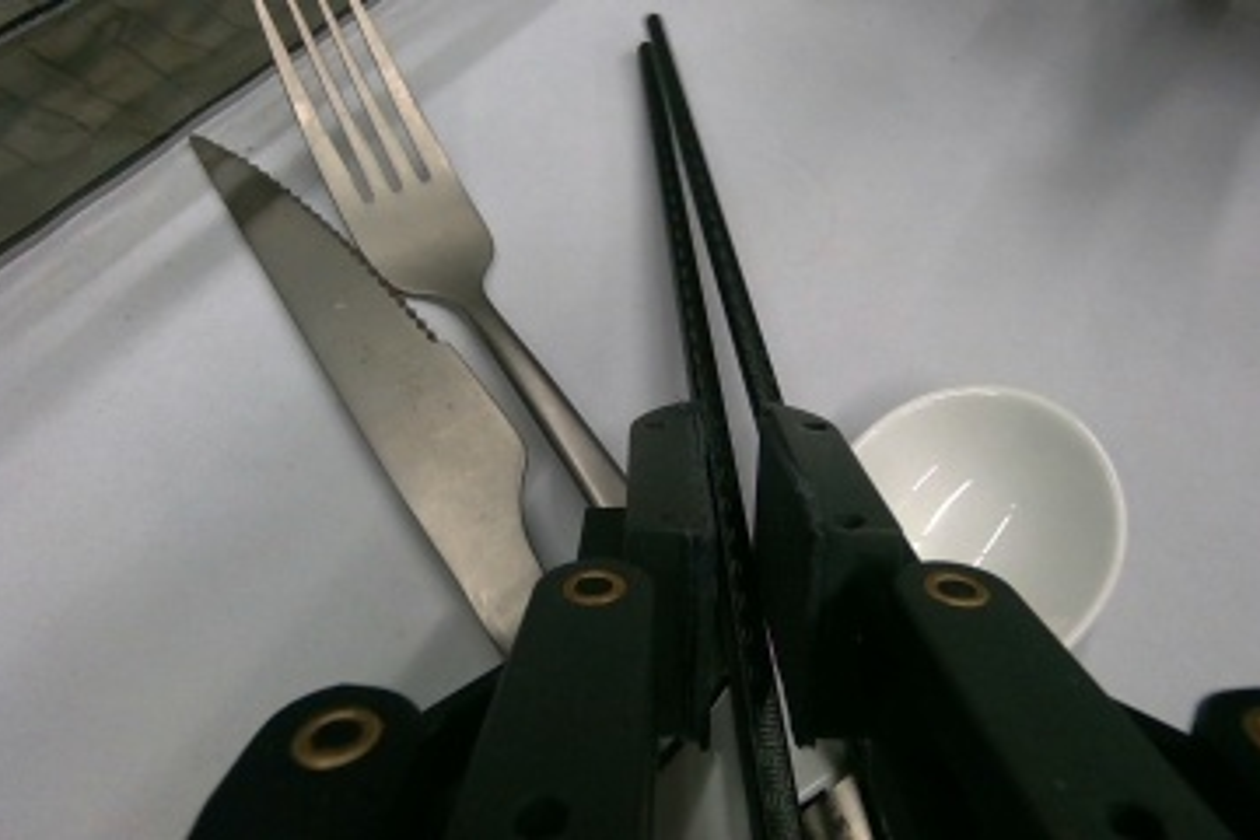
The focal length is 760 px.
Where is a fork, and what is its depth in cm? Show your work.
Position in the image: (411, 218)
Edges: (387, 282), (484, 228)
Size in the image = sqrt((484 - 387)^2 + (282 - 228)^2) = 111 px
Real size ≈ 2.2 cm
Distance from the camera = focal length * real size / size in the image = 760 * 2.2 / 111 = 15.1 cm
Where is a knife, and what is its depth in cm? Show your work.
Position in the image: (442, 439)
Edges: (344, 399), (435, 340)
Size in the image = sqrt((435 - 344)^2 + (399 - 340)^2) = 108 px
Real size ≈ 1.8 cm
Distance from the camera = focal length * real size / size in the image = 760 * 1.8 / 108 = 12.7 cm
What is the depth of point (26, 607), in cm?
10.8
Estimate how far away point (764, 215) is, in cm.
16.3
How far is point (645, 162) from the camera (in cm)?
16.6
